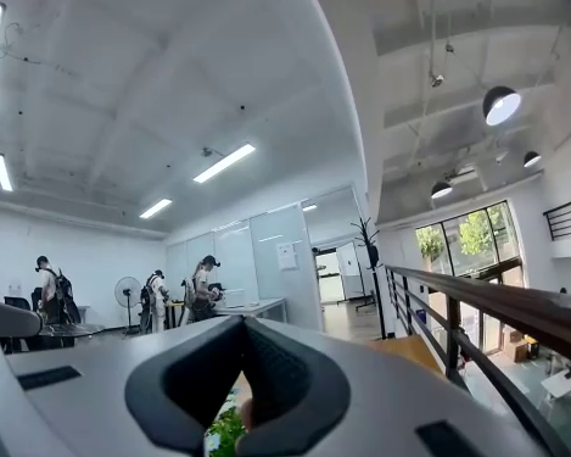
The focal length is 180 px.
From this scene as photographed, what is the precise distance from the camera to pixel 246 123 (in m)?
3.03

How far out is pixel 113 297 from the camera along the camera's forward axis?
3.46 meters

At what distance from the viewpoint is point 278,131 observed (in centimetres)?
331.4

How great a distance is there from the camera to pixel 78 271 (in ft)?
9.17

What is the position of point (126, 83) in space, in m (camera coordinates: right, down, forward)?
(-2.189, -2.188, 1.623)

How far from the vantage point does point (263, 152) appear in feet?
12.30

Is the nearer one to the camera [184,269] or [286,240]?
[286,240]

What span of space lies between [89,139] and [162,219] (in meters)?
3.54

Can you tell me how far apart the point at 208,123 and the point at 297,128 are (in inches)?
65.52

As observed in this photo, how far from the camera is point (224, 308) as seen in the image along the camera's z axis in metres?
2.62

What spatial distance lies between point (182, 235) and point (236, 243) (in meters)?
2.15

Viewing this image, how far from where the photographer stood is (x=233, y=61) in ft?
6.43

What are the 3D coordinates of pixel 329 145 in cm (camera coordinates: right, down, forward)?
(86.3, -154.7, 336.7)

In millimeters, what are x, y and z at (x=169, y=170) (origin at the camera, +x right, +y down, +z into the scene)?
(-2655, -1408, 3651)

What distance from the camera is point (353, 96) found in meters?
1.13

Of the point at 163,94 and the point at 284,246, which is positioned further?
the point at 284,246

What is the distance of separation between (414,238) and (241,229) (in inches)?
208.96

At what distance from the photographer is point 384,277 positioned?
103.21 inches

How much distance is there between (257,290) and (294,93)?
11.808ft

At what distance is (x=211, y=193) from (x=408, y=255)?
20.195 ft

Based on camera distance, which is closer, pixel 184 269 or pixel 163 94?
pixel 163 94
